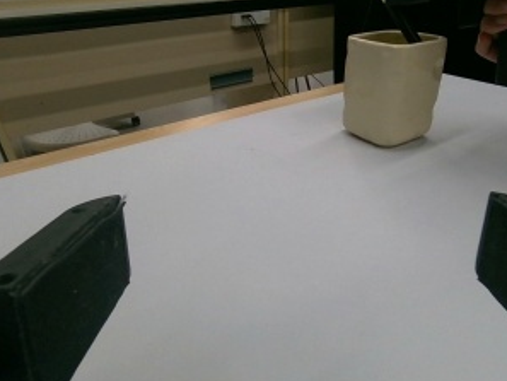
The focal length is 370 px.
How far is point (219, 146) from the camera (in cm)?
42.8
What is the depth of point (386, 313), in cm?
21.4
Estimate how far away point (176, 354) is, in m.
0.196
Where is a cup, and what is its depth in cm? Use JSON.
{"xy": [395, 87], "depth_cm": 36.9}
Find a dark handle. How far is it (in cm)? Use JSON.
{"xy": [395, 16], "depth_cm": 37.8}
